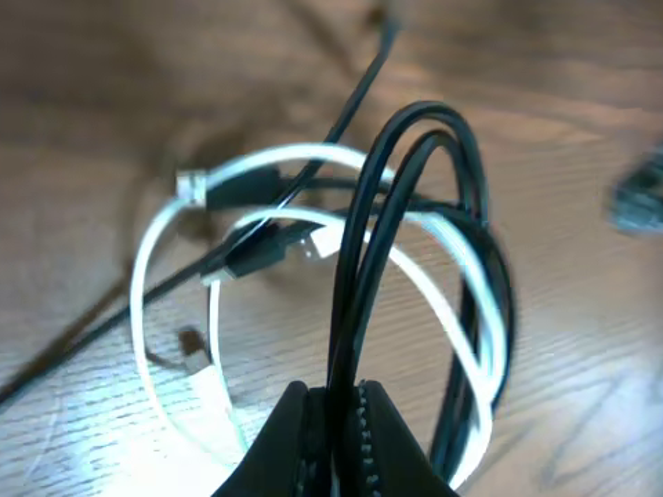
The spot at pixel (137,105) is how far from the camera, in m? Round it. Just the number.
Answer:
0.16
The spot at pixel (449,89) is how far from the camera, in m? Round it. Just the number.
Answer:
0.24
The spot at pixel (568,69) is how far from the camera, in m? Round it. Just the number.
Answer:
0.28
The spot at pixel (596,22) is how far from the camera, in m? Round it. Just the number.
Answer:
0.29
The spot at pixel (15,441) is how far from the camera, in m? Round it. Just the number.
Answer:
0.15
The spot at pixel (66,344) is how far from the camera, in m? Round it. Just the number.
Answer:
0.16
